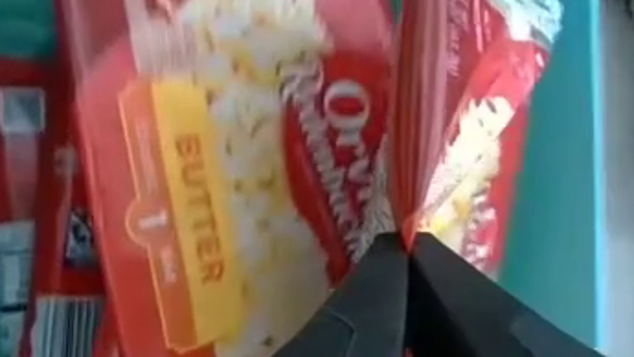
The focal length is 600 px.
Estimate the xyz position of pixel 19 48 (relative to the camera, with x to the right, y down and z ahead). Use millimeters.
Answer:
(-86, -38, 176)

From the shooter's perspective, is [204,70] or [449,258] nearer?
[449,258]

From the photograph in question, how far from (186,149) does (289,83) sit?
0.030m

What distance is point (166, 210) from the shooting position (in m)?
0.128

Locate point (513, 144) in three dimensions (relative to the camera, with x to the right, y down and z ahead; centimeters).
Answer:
(4.4, -0.8, 13.0)

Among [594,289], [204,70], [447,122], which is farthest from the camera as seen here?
[594,289]

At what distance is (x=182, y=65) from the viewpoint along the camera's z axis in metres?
0.132

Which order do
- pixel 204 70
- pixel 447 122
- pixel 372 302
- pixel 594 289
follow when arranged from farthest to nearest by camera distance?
pixel 594 289 → pixel 204 70 → pixel 447 122 → pixel 372 302

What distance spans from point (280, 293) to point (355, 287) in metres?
0.058

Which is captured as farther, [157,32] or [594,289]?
[594,289]

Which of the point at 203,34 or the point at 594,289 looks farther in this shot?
the point at 594,289

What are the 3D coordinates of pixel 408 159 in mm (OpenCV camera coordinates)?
(17, -4, 105)

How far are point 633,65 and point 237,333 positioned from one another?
224.9cm

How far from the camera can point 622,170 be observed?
1954 mm

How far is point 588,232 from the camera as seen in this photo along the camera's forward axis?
7.30 inches

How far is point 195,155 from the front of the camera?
132 mm

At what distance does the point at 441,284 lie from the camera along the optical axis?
0.082 metres

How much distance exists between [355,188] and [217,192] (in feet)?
0.107

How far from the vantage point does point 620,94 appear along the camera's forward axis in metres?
1.957

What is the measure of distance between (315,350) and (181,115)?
0.080 m

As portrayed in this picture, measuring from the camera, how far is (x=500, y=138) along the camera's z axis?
4.95 inches

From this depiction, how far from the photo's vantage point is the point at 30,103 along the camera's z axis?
0.170 metres
